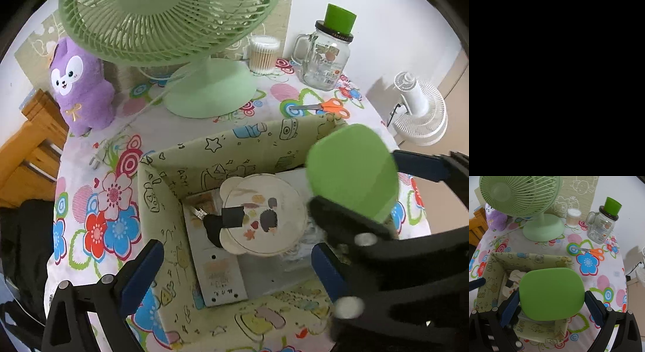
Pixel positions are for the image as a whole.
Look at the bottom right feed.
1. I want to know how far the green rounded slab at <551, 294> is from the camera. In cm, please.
10.2 cm
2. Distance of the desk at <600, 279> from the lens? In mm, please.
239 mm
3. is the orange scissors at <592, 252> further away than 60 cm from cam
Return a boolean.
false
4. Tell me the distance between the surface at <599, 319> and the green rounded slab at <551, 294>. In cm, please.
6.6 cm
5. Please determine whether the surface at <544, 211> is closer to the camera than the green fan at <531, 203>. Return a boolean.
false
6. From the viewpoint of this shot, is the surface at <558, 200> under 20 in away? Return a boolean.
true
